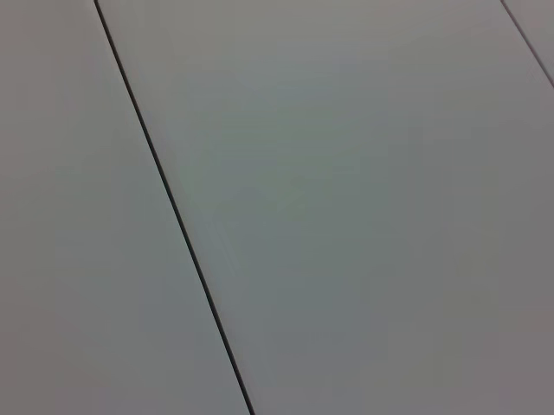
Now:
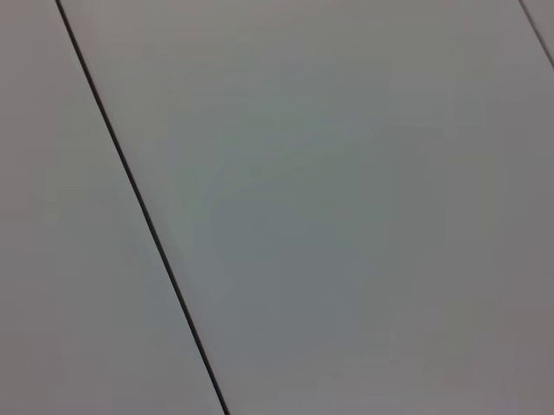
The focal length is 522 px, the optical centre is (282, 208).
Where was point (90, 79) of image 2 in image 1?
[163, 175]
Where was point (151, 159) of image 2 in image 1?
[215, 246]
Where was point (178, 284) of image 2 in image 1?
[237, 364]
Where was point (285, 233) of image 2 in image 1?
[337, 315]
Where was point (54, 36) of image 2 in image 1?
[133, 140]
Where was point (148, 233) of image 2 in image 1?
[210, 314]
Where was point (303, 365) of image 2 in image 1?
out of view
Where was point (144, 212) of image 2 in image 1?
[208, 294]
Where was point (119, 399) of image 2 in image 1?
out of view
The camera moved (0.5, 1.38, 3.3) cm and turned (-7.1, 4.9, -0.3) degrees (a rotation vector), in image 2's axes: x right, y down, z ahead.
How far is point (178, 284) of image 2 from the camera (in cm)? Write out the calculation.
Same point in image 1: (237, 364)
Lens distortion: small
Without the rotation = (237, 364) rotated by (7.1, -4.9, 0.3) degrees = (193, 297)
Shift in x = 193 − 178 = 15 px
Pixels from centre = 193 − 282 = -89 px
Depth = (focal length × move right − pixels from centre × move ahead) ÷ shift = (522 × 0.5 − (-89) × 3.3) ÷ 15 = (261 − (-293.7)) ÷ 15 = 554.7 ÷ 15 = 37.0 cm
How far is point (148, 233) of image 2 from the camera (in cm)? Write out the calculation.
Same point in image 1: (210, 314)
Lens distortion: small
Without the rotation = (210, 314) rotated by (7.1, -4.9, 0.3) degrees = (165, 249)
Shift in x = 165 − 148 = 17 px
Pixels from centre = 165 − 282 = -117 px
Depth = (focal length × move right − pixels from centre × move ahead) ÷ shift = (522 × 0.5 − (-117) × 3.3) ÷ 17 = (261 − (-386.1)) ÷ 17 = 647.1 ÷ 17 = 38.1 cm
